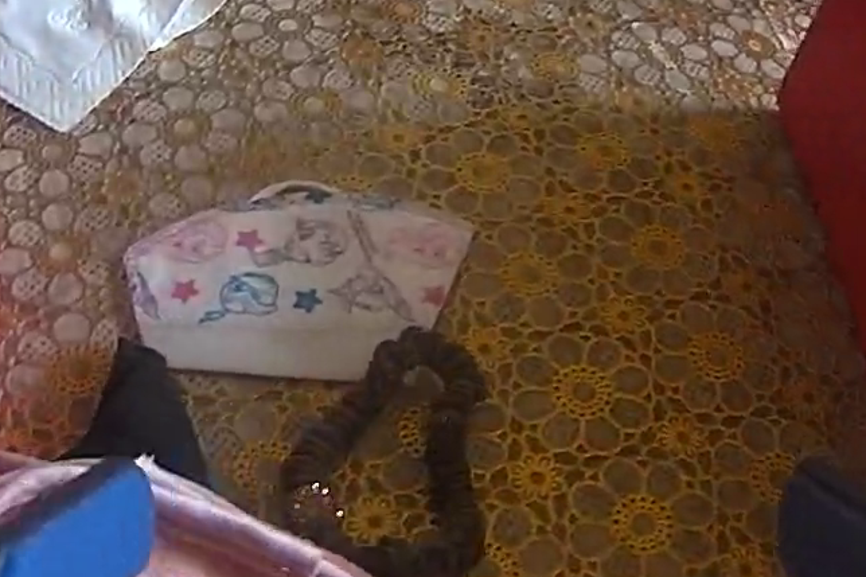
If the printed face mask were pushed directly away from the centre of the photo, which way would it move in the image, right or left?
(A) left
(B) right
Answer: A
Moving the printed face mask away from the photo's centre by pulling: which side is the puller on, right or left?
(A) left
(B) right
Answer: A
